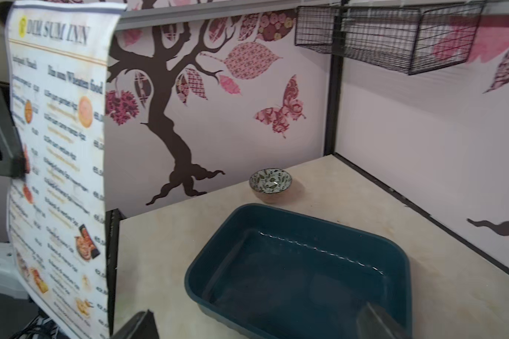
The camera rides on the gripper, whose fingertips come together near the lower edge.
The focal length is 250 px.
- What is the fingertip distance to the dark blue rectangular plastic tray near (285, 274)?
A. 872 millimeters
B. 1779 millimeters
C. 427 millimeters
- C. 427 millimeters
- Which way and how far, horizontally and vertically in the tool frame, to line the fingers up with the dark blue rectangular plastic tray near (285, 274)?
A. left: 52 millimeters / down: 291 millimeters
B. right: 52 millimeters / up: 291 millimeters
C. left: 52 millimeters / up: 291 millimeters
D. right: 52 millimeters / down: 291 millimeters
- D. right: 52 millimeters / down: 291 millimeters
